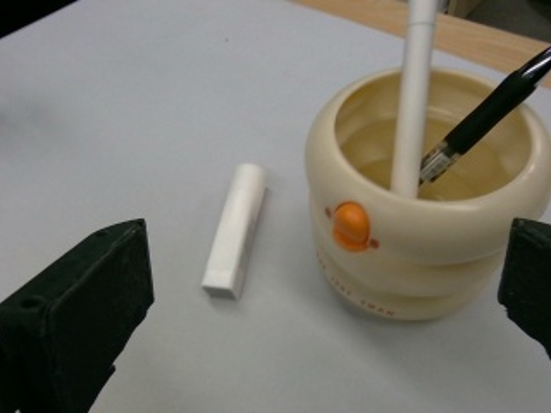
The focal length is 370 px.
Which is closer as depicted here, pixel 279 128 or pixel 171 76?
pixel 279 128

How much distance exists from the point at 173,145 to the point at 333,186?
0.202m

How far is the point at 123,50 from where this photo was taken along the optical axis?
16.24 inches

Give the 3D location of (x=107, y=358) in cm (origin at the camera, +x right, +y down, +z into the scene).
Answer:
(-3.3, 3.0, 7.4)

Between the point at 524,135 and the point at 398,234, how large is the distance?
0.074 metres

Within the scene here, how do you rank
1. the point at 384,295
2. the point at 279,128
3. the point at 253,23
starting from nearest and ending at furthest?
the point at 384,295
the point at 279,128
the point at 253,23

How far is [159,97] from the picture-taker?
1.163ft

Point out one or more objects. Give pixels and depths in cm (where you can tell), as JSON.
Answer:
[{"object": "cream ribbed pen holder", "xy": [429, 198]}, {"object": "white pen", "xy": [415, 95], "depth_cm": 15.4}, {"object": "black pen", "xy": [495, 98], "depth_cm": 13.7}, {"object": "short white stick", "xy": [235, 229], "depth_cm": 23.1}]

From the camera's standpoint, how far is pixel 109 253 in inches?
2.97

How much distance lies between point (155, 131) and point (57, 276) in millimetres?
275

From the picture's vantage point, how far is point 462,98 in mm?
176

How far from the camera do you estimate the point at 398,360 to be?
19.3 centimetres

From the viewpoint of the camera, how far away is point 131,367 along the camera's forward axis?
21.0 centimetres

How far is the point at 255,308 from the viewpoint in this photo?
22.0 centimetres

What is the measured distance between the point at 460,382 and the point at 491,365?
0.019 metres

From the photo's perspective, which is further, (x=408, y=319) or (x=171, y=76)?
(x=171, y=76)

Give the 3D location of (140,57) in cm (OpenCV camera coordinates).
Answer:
(-14.2, -15.7, 39.9)

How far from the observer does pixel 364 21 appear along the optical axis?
0.422 meters
